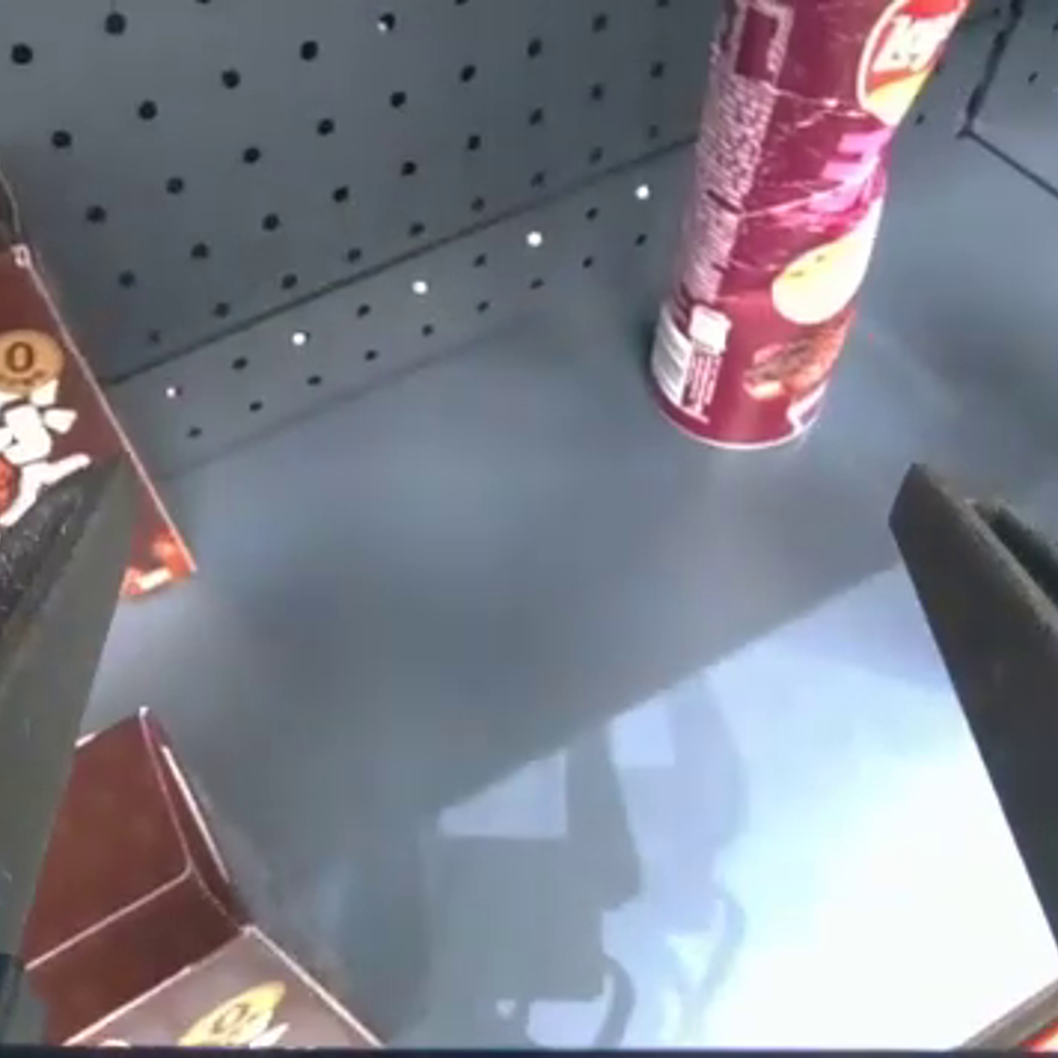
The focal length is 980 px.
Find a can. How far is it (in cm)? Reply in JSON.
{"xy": [818, 60], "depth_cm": 23.4}
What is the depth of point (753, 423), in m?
0.347
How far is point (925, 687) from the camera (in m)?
0.305
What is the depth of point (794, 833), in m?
0.284
